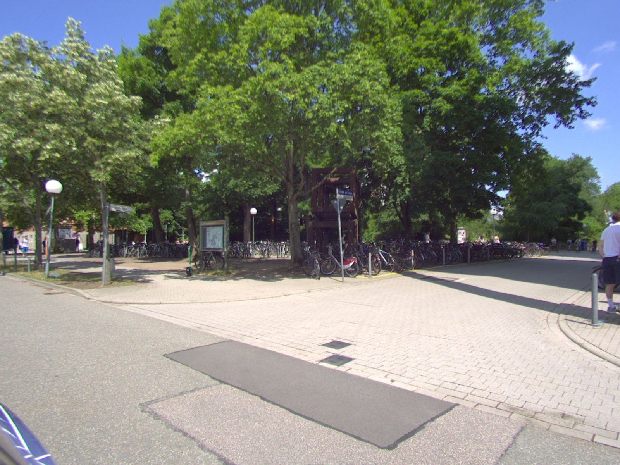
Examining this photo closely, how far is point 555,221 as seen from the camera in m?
47.4

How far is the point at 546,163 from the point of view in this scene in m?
23.8

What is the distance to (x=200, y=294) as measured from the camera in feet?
37.4

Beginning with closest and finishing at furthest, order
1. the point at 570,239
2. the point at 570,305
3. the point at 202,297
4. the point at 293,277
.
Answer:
the point at 570,305 → the point at 202,297 → the point at 293,277 → the point at 570,239

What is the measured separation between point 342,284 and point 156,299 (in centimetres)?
553

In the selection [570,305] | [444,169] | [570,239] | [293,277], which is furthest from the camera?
[570,239]

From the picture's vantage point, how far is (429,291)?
10.8 m

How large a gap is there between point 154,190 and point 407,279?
584 inches

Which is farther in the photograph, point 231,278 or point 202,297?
point 231,278

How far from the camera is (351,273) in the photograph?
13321mm

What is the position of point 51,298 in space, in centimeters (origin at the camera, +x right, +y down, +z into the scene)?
(-749, 187, 1138)

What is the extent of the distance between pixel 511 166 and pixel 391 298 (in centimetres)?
1471

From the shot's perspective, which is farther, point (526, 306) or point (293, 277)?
point (293, 277)

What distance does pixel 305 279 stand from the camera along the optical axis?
14.3m

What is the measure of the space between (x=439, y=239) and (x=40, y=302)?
1762 inches

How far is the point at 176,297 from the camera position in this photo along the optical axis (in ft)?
35.3

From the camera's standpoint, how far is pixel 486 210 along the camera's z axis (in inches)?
835

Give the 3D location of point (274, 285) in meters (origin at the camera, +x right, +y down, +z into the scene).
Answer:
(-1.15, 1.70, 12.73)

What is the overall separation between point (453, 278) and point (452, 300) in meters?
4.74

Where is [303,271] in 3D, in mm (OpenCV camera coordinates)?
(-244, 1539, 15609)

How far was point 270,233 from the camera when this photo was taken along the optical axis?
50.4m

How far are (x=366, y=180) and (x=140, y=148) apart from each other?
13709mm
